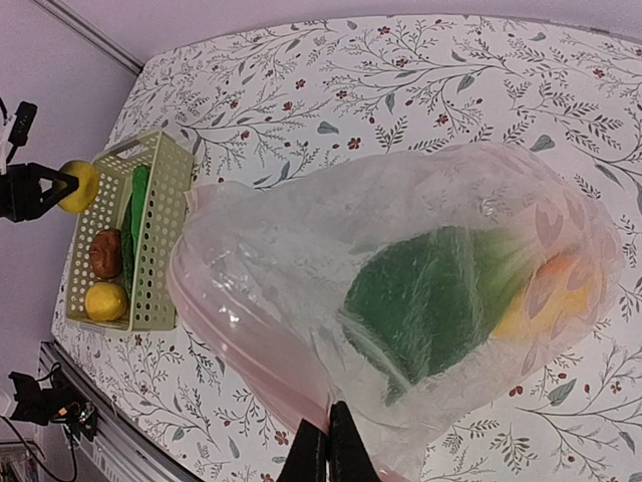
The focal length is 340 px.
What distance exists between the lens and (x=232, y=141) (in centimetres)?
47.8

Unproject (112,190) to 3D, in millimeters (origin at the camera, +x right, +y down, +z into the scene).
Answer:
(-386, -91, 545)

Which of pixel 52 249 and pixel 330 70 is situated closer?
pixel 330 70

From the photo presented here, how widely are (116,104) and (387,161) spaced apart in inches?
28.84

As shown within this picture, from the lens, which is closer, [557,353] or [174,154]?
[557,353]

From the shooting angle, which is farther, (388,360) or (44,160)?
(44,160)

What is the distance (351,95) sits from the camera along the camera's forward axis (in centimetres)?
41.3

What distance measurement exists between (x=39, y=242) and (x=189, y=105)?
0.475m

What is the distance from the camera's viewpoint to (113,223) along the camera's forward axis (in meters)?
0.543

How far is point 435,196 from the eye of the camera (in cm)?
32.8

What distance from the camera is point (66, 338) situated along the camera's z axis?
0.559 metres

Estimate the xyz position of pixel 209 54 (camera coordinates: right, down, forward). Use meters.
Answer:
(-0.221, -0.360, 0.577)

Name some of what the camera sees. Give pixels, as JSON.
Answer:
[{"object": "clear zip-top bag", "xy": [401, 291]}]

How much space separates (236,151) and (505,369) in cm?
42.8

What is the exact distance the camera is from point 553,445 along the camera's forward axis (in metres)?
0.229

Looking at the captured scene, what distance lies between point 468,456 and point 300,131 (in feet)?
1.381

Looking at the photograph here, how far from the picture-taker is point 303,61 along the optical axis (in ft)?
1.525

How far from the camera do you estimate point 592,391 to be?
0.748ft
